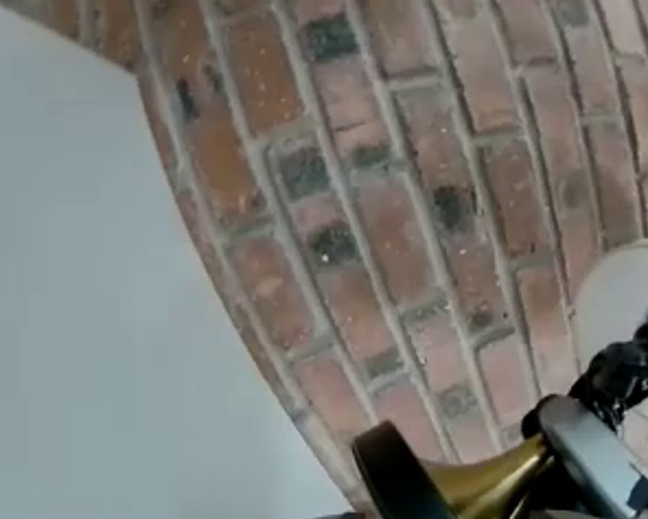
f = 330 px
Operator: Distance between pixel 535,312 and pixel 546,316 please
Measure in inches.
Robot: 0.6 inches
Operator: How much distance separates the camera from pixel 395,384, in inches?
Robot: 12.3 inches
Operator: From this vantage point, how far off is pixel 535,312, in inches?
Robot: 11.2 inches
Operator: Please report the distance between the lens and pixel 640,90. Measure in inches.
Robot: 9.6 inches
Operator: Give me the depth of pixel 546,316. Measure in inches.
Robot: 11.2 inches
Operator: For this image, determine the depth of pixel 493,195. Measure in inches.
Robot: 11.1 inches
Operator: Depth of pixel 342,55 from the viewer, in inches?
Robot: 11.3 inches
